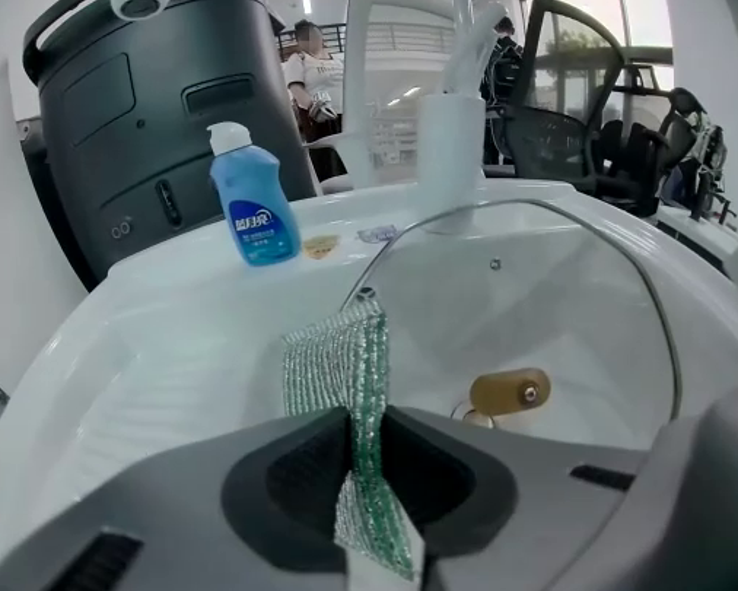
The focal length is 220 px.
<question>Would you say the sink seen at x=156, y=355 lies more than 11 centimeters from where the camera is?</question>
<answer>Yes.</answer>
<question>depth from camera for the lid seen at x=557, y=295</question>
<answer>The camera is 22.3 centimeters from the lid seen at x=557, y=295.</answer>
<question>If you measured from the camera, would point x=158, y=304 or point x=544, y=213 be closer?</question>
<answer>Should be point x=158, y=304.</answer>
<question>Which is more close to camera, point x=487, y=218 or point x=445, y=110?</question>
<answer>That's point x=445, y=110.</answer>
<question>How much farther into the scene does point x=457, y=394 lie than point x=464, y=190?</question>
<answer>Estimated 6.1 centimeters.</answer>
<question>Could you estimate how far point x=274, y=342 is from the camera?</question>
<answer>Maybe 18.7 centimeters.</answer>
